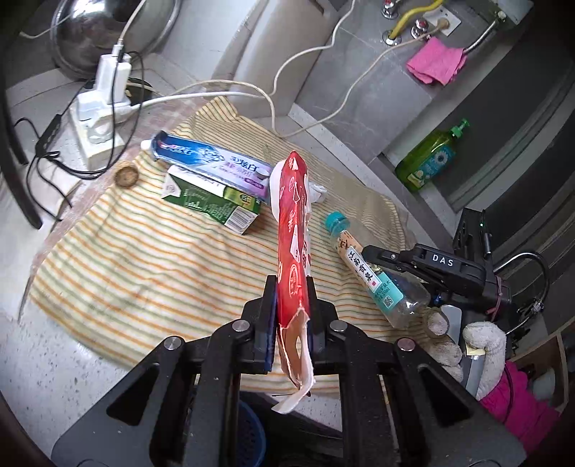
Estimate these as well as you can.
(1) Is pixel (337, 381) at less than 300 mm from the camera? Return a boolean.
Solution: True
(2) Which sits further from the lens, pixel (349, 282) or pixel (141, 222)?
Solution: pixel (349, 282)
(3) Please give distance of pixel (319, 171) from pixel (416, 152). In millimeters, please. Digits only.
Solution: 318
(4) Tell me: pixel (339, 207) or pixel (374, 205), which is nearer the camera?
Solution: pixel (339, 207)
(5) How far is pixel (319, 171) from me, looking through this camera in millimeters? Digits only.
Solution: 470
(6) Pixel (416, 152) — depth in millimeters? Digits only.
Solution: 533
